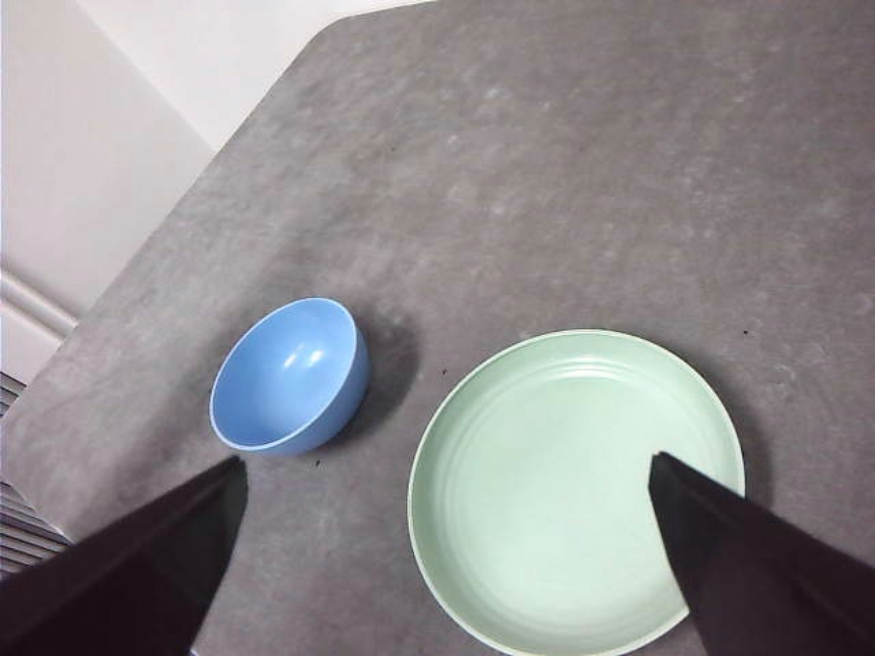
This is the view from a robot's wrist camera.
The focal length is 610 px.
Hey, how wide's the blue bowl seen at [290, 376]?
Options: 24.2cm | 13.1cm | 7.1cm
13.1cm
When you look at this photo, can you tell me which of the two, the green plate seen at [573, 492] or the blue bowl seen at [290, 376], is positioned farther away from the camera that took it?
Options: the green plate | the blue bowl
the blue bowl
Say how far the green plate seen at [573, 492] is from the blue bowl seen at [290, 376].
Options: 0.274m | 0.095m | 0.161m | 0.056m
0.274m
